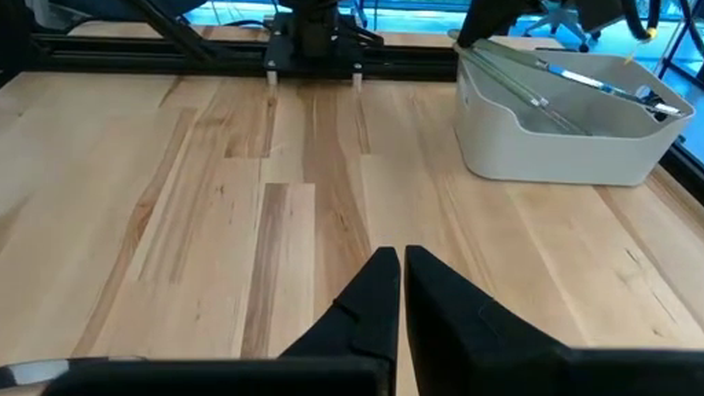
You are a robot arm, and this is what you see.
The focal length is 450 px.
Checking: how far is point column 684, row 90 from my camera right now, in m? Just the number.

2.742

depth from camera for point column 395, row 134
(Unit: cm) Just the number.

48.2

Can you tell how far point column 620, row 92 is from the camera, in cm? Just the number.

46.0

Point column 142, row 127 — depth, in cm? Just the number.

46.5

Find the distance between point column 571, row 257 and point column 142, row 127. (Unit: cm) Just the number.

42.7

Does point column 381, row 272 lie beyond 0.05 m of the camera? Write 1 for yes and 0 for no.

1

